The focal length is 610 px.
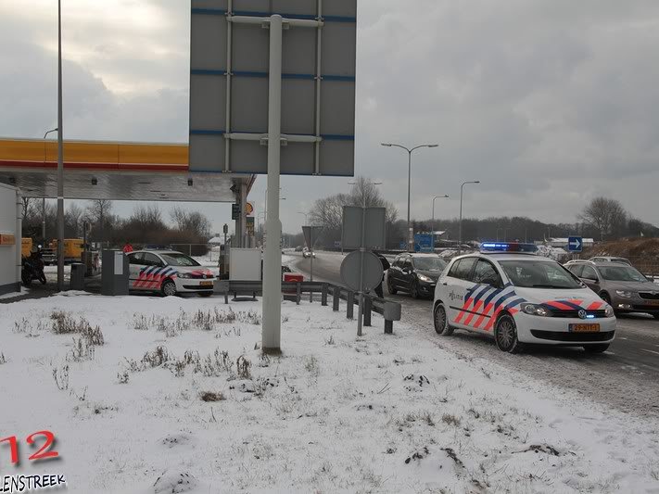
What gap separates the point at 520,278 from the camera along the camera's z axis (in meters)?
10.1

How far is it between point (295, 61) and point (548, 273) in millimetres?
5541

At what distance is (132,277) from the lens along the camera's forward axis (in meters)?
20.7

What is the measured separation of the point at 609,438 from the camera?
5.07m

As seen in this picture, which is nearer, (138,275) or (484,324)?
(484,324)

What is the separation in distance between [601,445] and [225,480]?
9.96 ft

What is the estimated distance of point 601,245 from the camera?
66.6 metres

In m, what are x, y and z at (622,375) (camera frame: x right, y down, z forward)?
(3.93, 1.73, 8.06)

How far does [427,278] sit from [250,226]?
559 inches

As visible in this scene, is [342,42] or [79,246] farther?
[79,246]

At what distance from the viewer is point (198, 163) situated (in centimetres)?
851

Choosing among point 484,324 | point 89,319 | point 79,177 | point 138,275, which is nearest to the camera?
point 484,324

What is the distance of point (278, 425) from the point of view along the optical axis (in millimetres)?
5290

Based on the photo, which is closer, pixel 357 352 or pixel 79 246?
pixel 357 352

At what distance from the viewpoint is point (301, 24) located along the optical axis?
27.8 ft

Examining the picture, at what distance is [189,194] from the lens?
1242 inches

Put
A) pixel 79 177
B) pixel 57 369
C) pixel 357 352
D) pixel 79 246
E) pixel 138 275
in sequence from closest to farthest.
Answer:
pixel 57 369 < pixel 357 352 < pixel 138 275 < pixel 79 177 < pixel 79 246

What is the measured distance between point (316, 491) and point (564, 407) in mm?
3232

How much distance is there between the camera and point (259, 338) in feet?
31.0

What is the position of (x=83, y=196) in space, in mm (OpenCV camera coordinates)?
(-13678, -2788, 34028)

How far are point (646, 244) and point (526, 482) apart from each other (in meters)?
61.1

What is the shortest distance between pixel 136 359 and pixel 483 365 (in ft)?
15.1

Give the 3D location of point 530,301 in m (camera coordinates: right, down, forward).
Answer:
(3.11, 0.84, 9.31)
